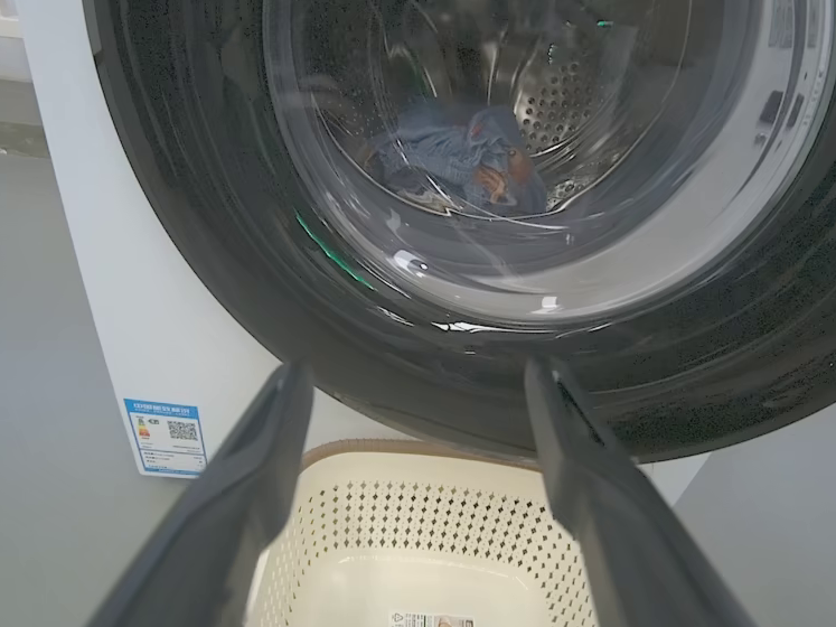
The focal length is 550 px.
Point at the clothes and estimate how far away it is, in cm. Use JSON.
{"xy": [465, 150], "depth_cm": 43.3}
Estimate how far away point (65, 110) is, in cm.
30.9
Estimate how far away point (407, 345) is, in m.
0.379
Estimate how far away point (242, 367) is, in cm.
43.8
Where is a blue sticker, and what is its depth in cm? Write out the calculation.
Location: (167, 436)
Edges: (132, 436), (203, 441)
Size in the image = √((203 − 132)² + (441 − 436)²) = 71 px
Actual size ≈ 6.4 cm
Distance from the camera = focal length × actual size ÷ size in the image = 550 × 6.4 ÷ 71 = 49.6 cm
